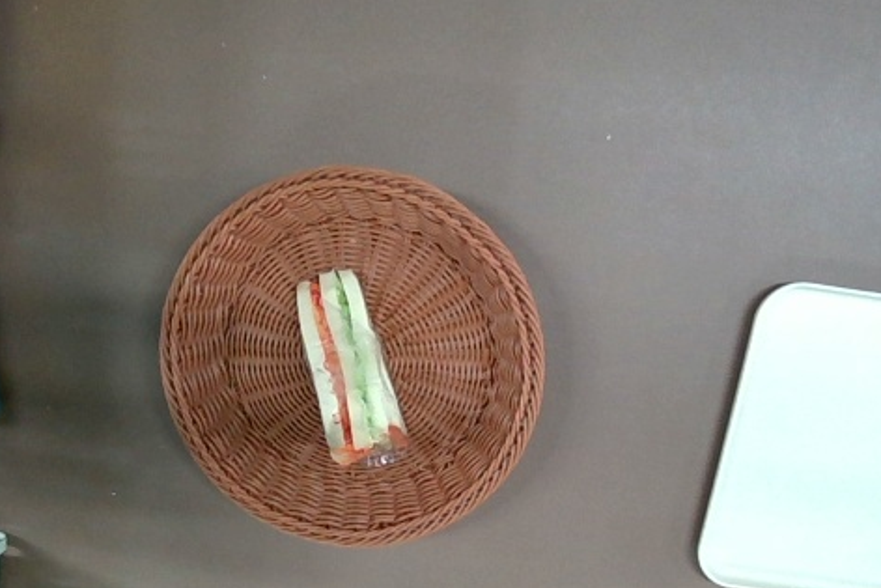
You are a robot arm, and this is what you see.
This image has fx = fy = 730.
If air were blown at the basket at (215,280) from the outside inward toward the photo's middle, which way would the basket at (215,280) be pushed, left or right?
right
If the image centre were the origin and the x-axis pointed left, would the basket at (215,280)'s x value be positive or negative?
positive
